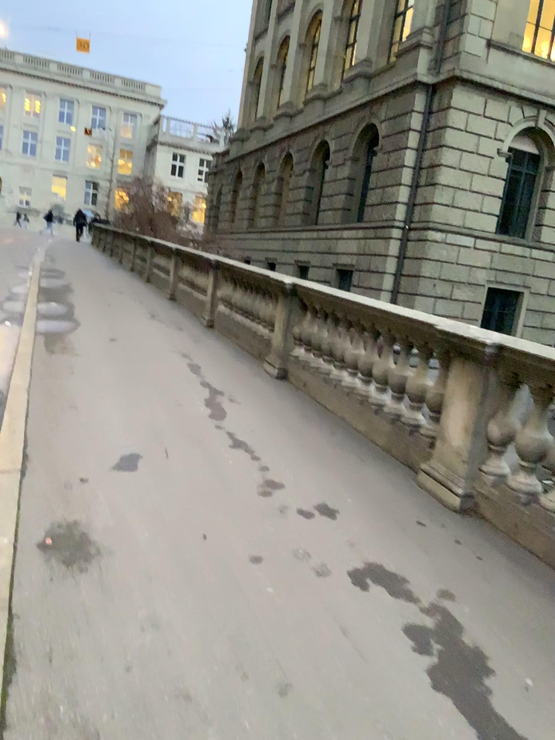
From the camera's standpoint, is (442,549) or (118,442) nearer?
(442,549)

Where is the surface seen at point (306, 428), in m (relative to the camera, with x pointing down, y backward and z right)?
(0.53, -4.98, 0.24)

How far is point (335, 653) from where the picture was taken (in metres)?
2.30

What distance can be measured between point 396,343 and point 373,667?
289 cm

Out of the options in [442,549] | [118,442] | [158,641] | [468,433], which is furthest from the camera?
[118,442]

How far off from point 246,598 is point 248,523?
2.24ft

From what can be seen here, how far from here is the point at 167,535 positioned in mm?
3008

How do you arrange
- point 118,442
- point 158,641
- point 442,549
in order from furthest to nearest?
point 118,442
point 442,549
point 158,641

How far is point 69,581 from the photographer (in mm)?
2516

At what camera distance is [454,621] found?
2.60m

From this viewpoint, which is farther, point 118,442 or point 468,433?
point 118,442

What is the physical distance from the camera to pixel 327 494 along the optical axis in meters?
3.73

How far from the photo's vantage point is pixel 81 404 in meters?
4.72

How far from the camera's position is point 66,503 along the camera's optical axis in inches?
125

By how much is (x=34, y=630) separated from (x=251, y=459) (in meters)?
2.08

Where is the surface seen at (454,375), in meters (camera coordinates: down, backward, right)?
(0.09, -3.82, 1.10)

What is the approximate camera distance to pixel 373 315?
194 inches

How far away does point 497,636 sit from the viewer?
2.53m

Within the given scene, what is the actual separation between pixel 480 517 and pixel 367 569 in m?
1.02

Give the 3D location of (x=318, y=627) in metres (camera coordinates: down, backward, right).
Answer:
(1.05, -2.44, 0.16)

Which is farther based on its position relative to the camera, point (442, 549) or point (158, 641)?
point (442, 549)

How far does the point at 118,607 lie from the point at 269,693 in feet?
2.29

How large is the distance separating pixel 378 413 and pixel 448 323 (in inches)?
46.4
